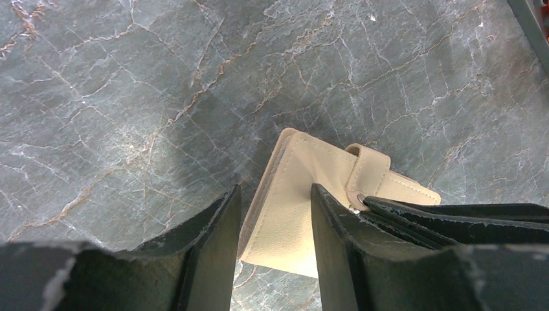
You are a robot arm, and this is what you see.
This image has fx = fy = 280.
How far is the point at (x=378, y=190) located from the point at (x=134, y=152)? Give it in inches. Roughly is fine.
approx 5 in

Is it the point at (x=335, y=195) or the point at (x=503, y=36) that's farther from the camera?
It would be the point at (x=503, y=36).

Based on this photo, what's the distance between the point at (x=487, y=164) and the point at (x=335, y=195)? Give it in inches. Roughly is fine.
Looks like 5 in.

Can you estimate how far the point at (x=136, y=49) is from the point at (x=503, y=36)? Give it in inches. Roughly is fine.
I'd say 9 in.

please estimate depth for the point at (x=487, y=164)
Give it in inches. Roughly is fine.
Looks like 8 in.

